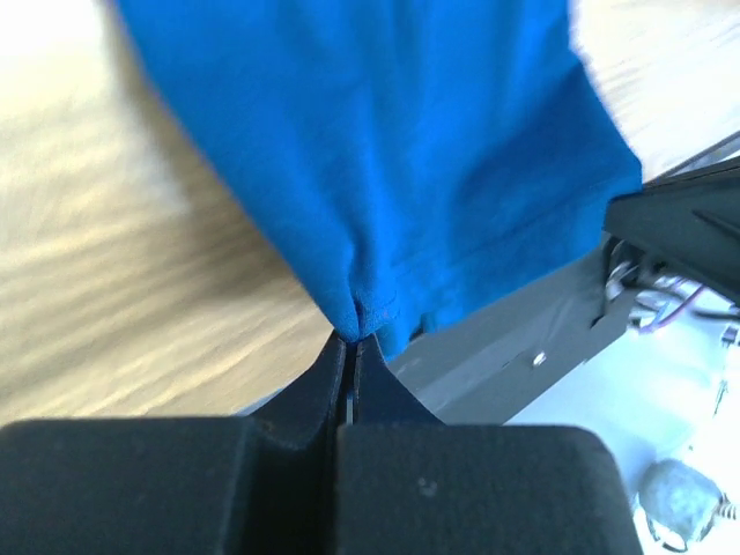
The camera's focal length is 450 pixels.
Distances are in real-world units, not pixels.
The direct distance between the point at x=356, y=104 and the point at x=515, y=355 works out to 22.0 cm.
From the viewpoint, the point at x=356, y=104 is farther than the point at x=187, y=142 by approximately 2.6 cm.
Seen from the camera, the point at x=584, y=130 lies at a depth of 21.4 cm.
